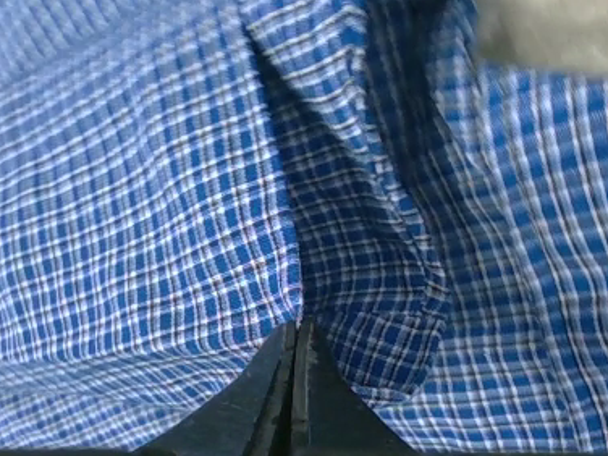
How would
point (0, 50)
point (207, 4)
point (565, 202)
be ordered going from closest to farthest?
point (565, 202) → point (207, 4) → point (0, 50)

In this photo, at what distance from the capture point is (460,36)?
0.504ft

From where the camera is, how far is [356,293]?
161 mm

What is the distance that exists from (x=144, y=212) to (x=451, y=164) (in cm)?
8.7

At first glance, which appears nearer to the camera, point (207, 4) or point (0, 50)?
point (207, 4)

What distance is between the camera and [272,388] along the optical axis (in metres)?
0.101

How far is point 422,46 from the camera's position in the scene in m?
0.159

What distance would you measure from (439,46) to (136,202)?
93mm

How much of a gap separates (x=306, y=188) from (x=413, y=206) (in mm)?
27

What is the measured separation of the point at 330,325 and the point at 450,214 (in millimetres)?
41

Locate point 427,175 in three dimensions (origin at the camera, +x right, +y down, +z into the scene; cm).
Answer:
(3.1, -1.3, 16.1)

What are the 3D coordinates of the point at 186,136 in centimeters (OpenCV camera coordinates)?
(-3.1, -2.4, 17.1)

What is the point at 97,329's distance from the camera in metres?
0.197

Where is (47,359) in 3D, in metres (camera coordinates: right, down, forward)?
(-0.086, 0.044, 0.213)

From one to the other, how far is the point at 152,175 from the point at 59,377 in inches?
3.57

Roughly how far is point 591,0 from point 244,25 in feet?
0.280

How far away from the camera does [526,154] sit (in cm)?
14.5

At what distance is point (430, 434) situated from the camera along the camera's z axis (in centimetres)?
16.8

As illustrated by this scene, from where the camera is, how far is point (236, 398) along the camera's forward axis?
9.7 cm

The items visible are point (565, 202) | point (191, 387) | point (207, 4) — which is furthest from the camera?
point (191, 387)

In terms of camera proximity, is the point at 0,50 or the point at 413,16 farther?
the point at 0,50

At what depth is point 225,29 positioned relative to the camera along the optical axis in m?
0.163

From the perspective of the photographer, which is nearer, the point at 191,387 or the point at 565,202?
the point at 565,202
